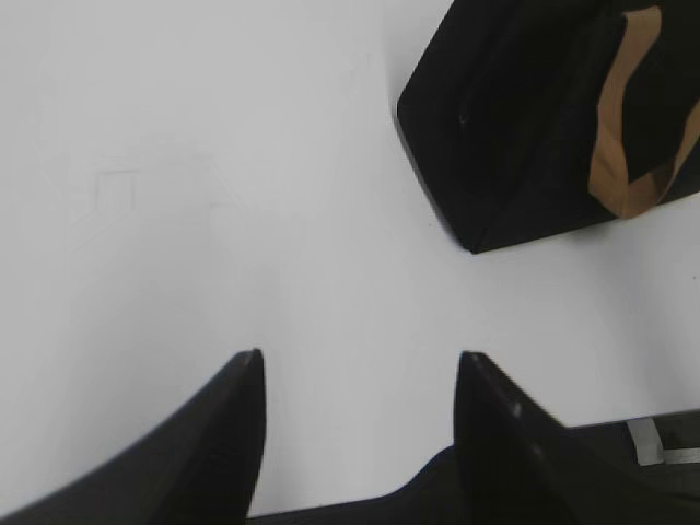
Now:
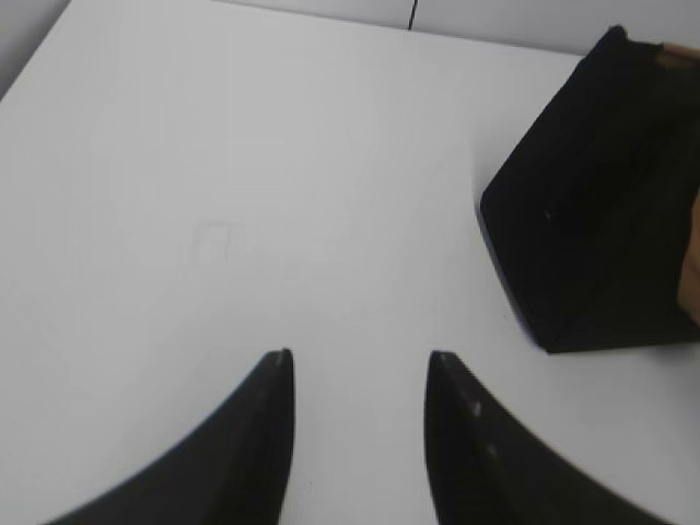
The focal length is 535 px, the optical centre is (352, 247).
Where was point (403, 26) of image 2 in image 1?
out of view
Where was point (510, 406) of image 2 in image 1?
[441, 312]
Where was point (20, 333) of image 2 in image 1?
out of view
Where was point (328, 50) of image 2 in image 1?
out of view
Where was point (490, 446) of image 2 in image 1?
on the gripper
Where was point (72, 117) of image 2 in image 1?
out of view
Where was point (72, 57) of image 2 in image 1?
out of view
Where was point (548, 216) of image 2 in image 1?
[462, 120]
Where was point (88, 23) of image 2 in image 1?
out of view
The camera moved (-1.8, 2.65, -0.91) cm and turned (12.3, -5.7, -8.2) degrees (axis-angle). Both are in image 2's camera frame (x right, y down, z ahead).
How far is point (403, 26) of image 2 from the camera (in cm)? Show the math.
In image 1: out of view, so can't triangulate
Depth by eye ≈ 59.6 cm
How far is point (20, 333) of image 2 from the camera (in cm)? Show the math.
In image 1: out of view, so can't triangulate
Depth by eye ≈ 31.0 cm
